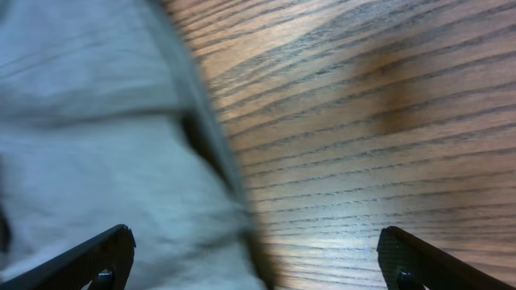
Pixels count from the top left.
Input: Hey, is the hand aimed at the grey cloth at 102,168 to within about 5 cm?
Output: nope
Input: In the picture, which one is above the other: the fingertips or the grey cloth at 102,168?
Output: the grey cloth at 102,168
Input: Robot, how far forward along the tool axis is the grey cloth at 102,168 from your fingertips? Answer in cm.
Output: 9.7 cm
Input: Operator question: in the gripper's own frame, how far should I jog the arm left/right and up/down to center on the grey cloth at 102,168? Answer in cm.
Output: left 11.5 cm / down 2.7 cm
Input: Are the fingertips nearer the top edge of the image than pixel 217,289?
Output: yep
